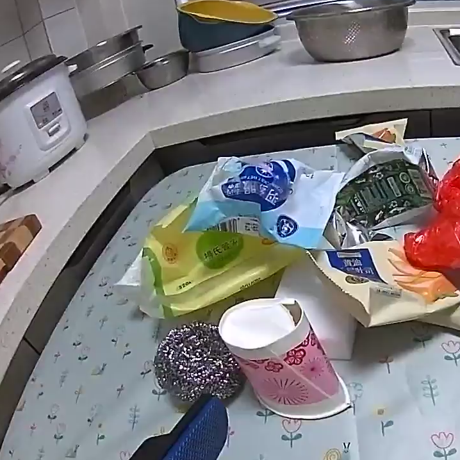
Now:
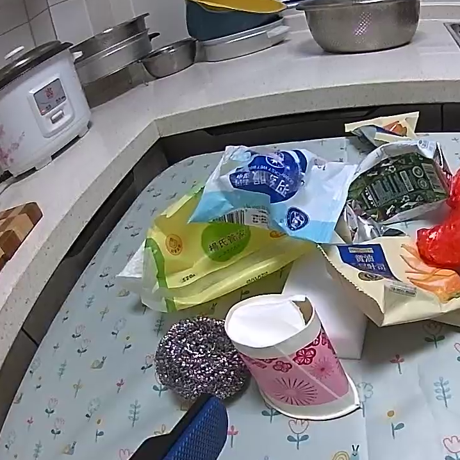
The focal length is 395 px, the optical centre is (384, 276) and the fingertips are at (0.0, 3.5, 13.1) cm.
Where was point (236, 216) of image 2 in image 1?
[229, 224]
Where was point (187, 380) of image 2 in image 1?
[184, 383]
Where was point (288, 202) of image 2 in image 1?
[278, 210]
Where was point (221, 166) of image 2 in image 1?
[214, 176]
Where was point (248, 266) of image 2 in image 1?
[242, 273]
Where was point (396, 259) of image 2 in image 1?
[384, 262]
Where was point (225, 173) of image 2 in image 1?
[218, 184]
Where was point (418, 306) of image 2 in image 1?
[404, 307]
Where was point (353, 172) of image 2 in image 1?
[340, 179]
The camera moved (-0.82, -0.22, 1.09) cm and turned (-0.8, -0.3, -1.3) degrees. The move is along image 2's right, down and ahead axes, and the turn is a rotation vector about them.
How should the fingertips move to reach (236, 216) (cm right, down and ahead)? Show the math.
In image 1: (229, 224)
Lens distortion: too large to triangulate
Estimated depth ≈ 28.9 cm
Right of the camera ≈ -11.5 cm
Down from the camera ≈ -4.7 cm
From the fingertips = (right, down, depth) - fingertips = (-11.5, -4.7, 28.9) - (0.0, 3.5, 13.1) = (-11.5, -8.2, 15.8) cm
Is that point where the fingertips would close? no
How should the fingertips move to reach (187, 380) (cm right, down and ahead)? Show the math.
In image 1: (184, 383)
Lens distortion: too large to triangulate
Estimated depth ≈ 25.2 cm
Right of the camera ≈ -14.2 cm
Down from the camera ≈ 7.4 cm
From the fingertips = (right, down, depth) - fingertips = (-14.2, 7.4, 25.2) - (0.0, 3.5, 13.1) = (-14.2, 3.9, 12.1) cm
Is that point where the fingertips would close? no
